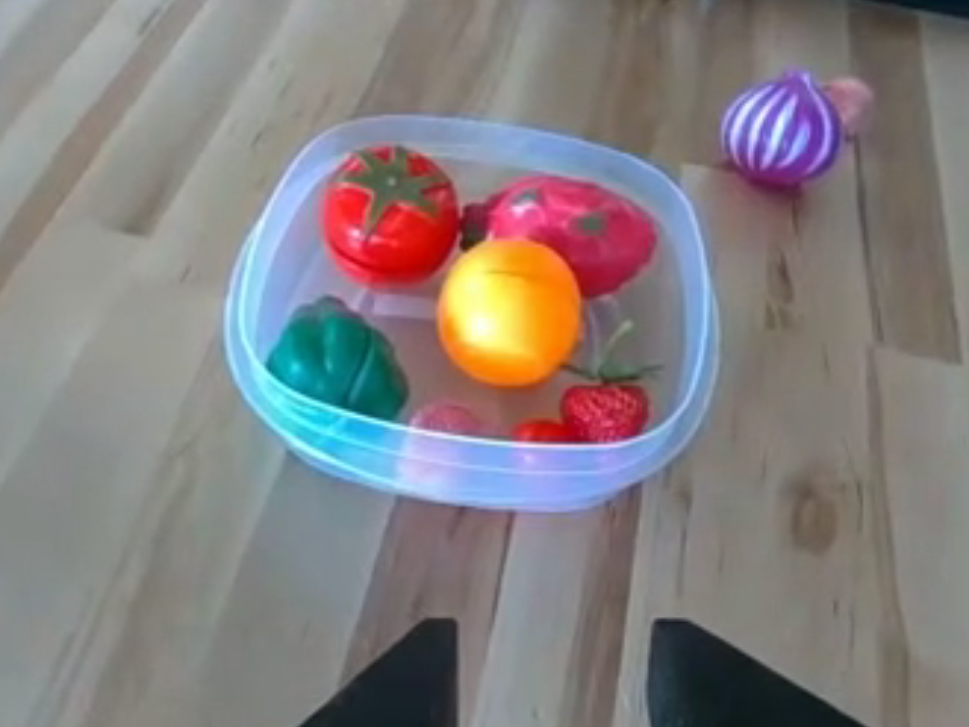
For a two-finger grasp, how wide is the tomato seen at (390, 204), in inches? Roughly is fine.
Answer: 2 in
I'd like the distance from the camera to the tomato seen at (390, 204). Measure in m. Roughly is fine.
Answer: 0.35 m
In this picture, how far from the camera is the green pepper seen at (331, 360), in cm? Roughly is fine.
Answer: 32 cm
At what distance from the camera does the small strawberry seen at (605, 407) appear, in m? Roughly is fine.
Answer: 0.33 m
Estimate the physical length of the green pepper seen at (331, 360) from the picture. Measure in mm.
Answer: 45 mm
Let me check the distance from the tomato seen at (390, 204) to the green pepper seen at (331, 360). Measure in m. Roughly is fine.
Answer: 0.07 m
